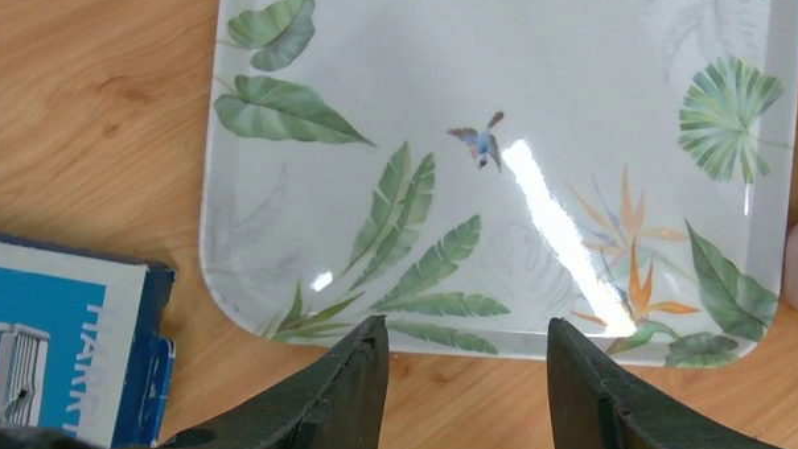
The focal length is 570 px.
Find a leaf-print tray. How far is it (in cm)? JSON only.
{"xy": [501, 111], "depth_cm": 30.1}
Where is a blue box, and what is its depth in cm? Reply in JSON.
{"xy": [35, 349], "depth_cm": 24.0}
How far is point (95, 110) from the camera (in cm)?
27.0
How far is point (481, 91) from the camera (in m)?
0.299
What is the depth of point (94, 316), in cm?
24.3
